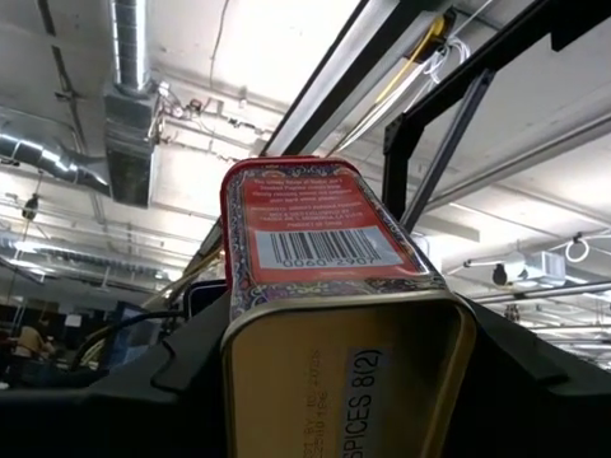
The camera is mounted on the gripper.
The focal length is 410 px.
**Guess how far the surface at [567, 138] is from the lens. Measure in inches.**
About 95.8 inches.

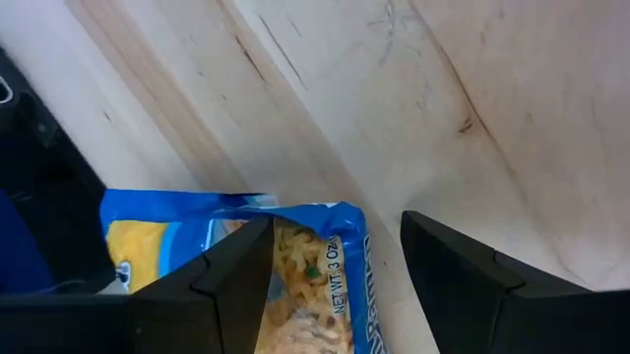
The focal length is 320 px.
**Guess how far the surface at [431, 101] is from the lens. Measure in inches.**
About 3.7 inches.

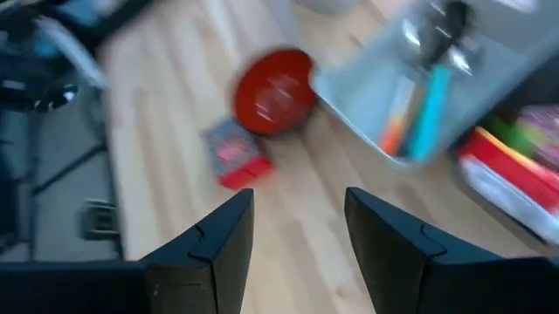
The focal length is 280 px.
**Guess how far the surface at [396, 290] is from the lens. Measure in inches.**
About 2.8 inches.

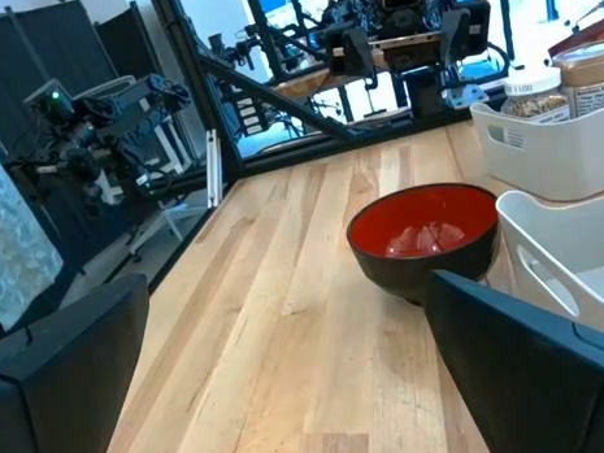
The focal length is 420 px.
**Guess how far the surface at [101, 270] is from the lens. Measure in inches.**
About 111.9 inches.

